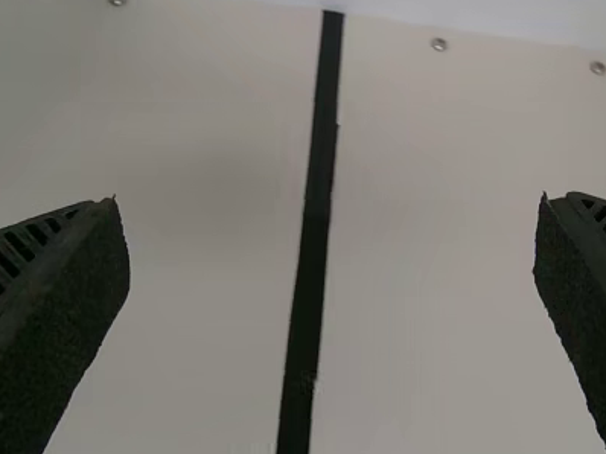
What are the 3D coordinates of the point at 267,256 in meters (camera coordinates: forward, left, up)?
(0.387, 0.022, -0.018)

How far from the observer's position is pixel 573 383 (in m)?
0.363

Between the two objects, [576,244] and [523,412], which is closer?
[576,244]

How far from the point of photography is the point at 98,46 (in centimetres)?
45.1

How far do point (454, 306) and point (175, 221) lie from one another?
186 mm

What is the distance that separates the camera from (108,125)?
1.383ft

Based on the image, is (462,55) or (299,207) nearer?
(299,207)

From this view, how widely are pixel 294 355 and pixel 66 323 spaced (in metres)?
0.274

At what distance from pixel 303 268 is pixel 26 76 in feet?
0.788

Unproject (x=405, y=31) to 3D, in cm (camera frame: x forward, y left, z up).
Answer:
(47.9, -8.5, 16.2)

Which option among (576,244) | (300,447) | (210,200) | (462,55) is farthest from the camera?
(462,55)

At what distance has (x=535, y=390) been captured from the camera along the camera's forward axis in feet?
1.180

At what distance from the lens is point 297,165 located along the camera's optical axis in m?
0.417

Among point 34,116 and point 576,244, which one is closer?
point 576,244

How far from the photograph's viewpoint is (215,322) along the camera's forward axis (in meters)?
0.368

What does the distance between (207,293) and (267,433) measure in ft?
0.290

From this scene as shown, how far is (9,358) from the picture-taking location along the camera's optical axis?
81 millimetres

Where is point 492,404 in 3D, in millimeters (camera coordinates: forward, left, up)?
(356, -113, -106)

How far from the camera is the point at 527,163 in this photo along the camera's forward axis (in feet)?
1.412

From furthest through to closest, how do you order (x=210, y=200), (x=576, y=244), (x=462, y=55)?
(x=462, y=55) → (x=210, y=200) → (x=576, y=244)

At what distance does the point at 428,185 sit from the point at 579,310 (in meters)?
0.331

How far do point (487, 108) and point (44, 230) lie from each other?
404mm

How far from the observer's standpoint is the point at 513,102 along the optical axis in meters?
0.454
